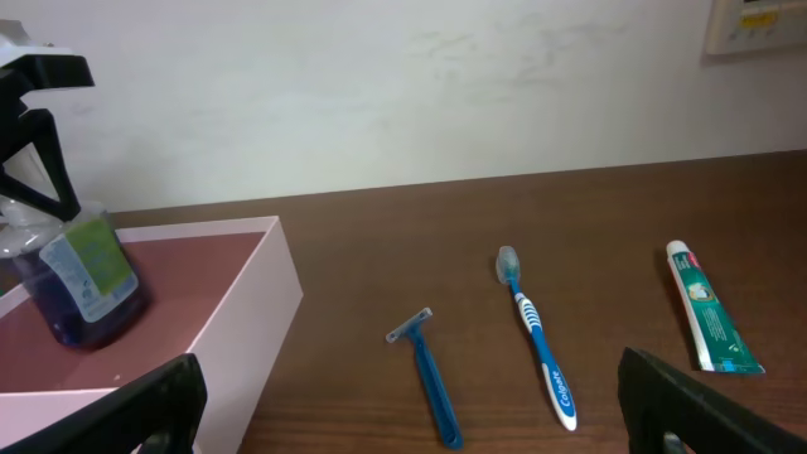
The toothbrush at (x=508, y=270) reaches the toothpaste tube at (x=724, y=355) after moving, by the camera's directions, 11.8 cm to the right, 4.6 cm down and 10.9 cm back.
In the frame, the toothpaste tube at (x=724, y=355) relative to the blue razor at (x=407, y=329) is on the right.
